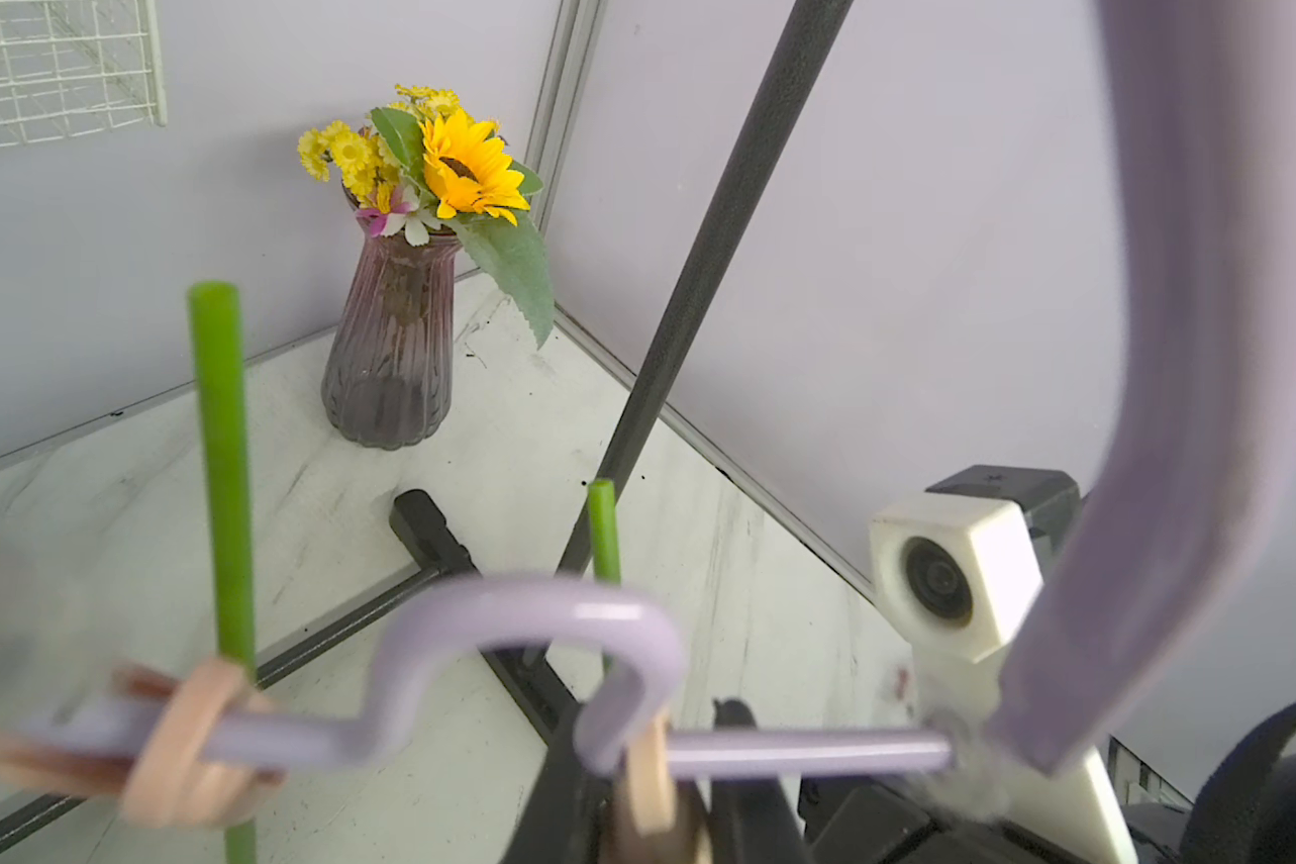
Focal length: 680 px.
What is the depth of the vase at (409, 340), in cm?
51.3
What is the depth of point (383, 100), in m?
0.564
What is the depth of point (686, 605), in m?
0.575
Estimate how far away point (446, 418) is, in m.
0.619
